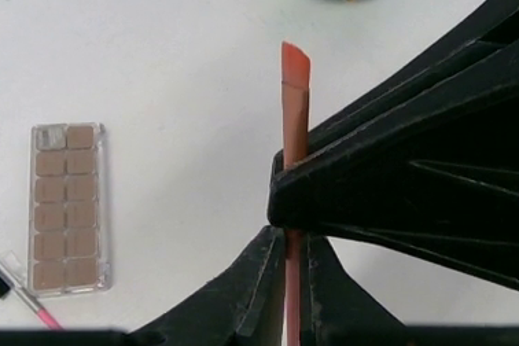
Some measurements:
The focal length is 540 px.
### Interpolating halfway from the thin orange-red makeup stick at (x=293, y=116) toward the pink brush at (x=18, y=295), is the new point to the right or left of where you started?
left

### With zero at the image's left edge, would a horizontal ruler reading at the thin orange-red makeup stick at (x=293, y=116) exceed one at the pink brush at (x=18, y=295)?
yes

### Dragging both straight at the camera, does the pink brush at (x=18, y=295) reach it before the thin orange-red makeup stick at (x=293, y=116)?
no

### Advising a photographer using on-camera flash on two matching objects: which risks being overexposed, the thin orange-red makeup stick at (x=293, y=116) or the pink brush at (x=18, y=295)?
the thin orange-red makeup stick

